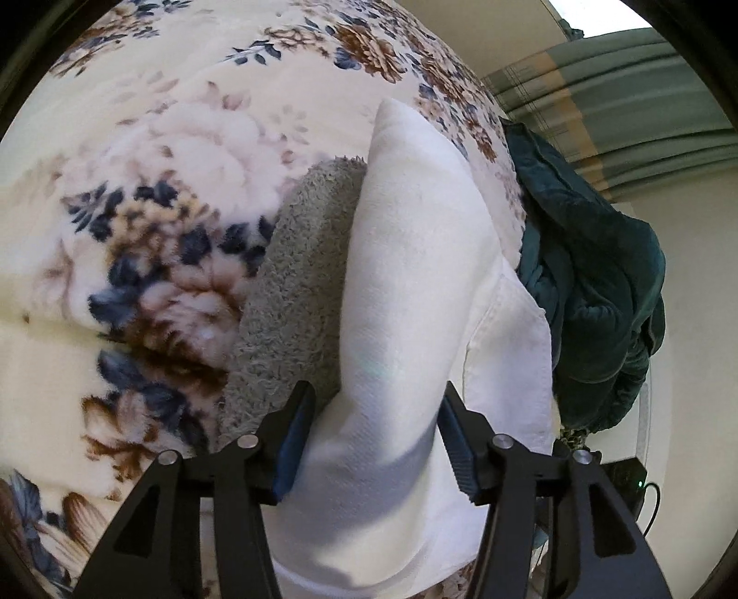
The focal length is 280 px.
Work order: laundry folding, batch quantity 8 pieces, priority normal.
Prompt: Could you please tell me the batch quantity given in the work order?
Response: 8 pieces

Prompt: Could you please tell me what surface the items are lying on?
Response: A floral-patterned blanket

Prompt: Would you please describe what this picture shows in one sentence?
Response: A black two-fingered gripper is at a piece of white fabric beside a fuzzy grey cloth on a floral blanket, with a dark green bundle of fabric and a curtain in the background.

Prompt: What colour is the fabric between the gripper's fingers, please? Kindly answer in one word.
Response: White

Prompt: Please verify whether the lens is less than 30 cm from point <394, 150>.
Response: Yes

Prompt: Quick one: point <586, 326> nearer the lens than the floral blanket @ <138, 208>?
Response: No

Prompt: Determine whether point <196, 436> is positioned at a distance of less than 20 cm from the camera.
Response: Yes

